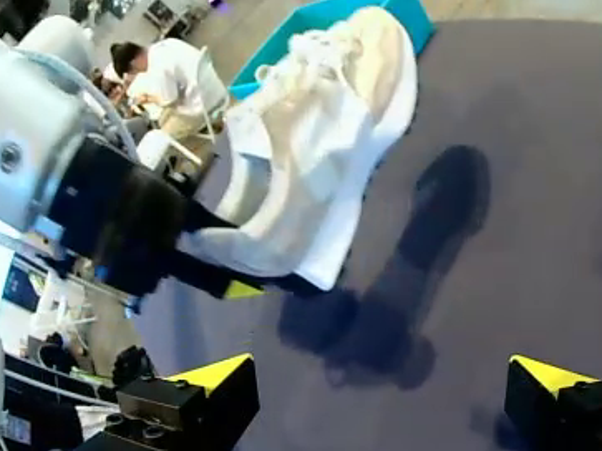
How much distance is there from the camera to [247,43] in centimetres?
391.7

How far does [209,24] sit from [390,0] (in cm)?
707.7

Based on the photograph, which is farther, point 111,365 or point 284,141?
point 111,365

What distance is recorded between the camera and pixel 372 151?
281 mm

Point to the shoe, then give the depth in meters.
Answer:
(312, 145), 0.254 meters

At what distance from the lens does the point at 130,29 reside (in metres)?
6.043

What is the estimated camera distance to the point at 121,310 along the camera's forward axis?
10.466ft

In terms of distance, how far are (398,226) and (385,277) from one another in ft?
0.249

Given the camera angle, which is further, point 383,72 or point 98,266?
point 383,72

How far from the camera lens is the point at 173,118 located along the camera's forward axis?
229.0 cm

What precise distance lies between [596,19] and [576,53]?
1.707 metres

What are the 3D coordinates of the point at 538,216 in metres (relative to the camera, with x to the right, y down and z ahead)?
(0.275, -0.013, 0.340)

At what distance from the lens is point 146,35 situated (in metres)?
6.289

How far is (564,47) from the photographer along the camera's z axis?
40.1 centimetres

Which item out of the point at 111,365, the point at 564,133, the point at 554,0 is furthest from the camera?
the point at 111,365

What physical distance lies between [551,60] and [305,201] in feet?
1.600

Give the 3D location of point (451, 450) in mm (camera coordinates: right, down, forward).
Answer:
(148, 243, 291)

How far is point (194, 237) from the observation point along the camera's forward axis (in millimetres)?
248
